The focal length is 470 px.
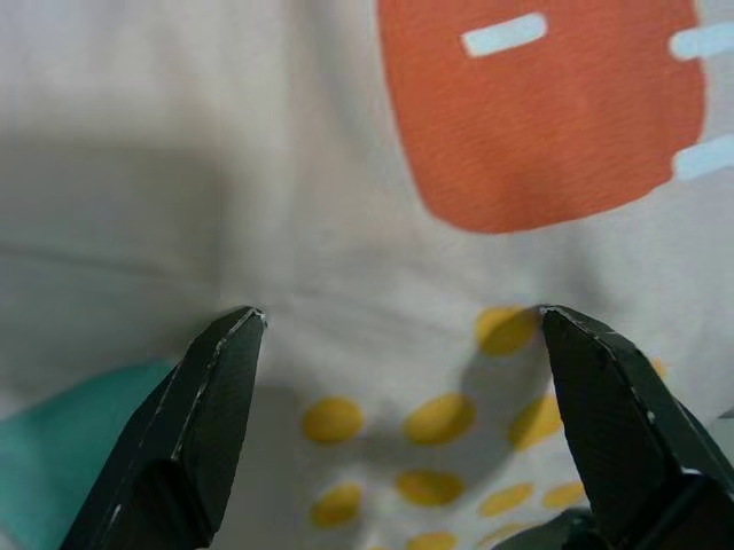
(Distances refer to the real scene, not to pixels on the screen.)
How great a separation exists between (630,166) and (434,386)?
2.51 inches

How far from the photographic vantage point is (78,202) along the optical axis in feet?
0.283

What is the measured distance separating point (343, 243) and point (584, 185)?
5.1cm

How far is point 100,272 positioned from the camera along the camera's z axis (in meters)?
0.091

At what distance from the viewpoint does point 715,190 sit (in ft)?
0.334

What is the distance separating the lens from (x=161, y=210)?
0.089 m

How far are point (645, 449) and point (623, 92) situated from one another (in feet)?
0.225

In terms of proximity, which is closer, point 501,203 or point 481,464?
point 501,203

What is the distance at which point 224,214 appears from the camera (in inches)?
3.56

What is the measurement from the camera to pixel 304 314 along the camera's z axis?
0.100 meters

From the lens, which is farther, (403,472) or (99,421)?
(403,472)

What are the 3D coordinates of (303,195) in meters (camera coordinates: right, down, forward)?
(-0.014, -0.016, 0.089)

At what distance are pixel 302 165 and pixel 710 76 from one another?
0.087 meters

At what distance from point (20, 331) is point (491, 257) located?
0.096 metres

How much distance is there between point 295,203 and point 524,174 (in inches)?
1.82

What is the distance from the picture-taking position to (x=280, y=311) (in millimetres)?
100

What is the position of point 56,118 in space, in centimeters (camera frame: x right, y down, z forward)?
(-5.9, -2.9, 8.3)

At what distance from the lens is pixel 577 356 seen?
3.65 inches

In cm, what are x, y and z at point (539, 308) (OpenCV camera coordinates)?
(3.7, 0.7, 10.3)

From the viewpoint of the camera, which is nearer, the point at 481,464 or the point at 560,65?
the point at 560,65

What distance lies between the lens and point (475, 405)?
0.111 m
